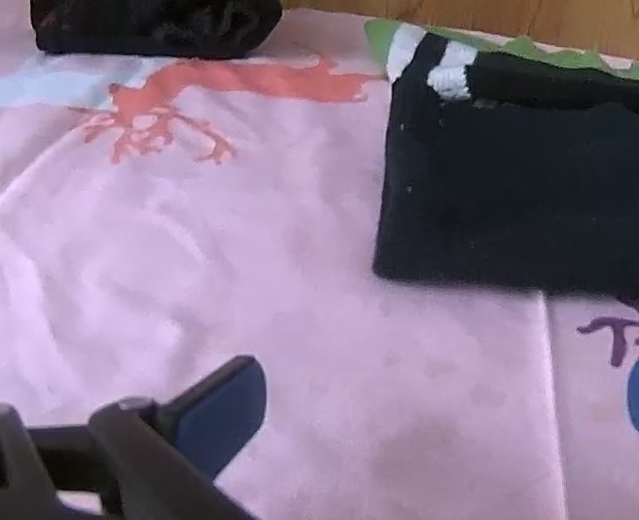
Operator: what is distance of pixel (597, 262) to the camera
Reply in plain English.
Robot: Roughly 0.225m.
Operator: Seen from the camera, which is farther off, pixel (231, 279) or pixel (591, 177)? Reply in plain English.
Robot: I'd go with pixel (591, 177).
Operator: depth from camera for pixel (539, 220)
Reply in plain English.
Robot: Looks like 0.233m.
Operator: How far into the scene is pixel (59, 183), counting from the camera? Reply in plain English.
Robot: 0.270m from the camera.
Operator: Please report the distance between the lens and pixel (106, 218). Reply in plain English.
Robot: Its depth is about 0.253m.
